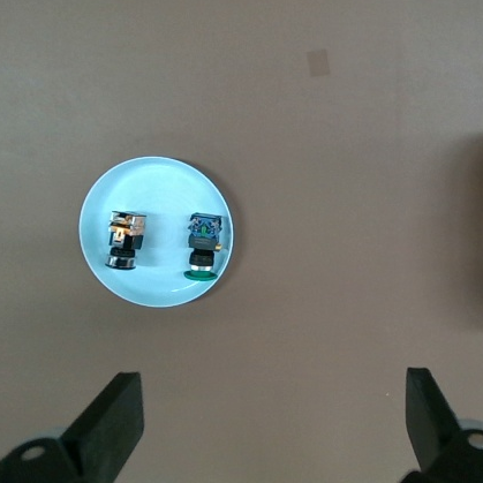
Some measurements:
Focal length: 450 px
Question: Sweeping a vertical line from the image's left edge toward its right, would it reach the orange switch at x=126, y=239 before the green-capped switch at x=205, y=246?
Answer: yes

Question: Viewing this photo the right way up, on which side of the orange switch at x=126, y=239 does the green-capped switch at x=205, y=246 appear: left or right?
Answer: right

